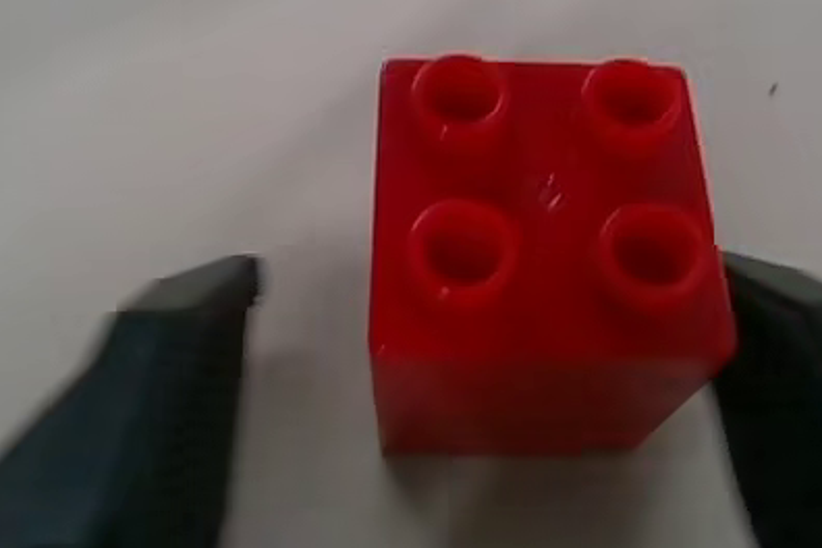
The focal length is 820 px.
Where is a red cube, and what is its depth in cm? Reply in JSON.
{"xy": [553, 304], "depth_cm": 7.5}
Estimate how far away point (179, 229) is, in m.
0.117
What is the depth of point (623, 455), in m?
0.102
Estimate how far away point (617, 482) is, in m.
0.101
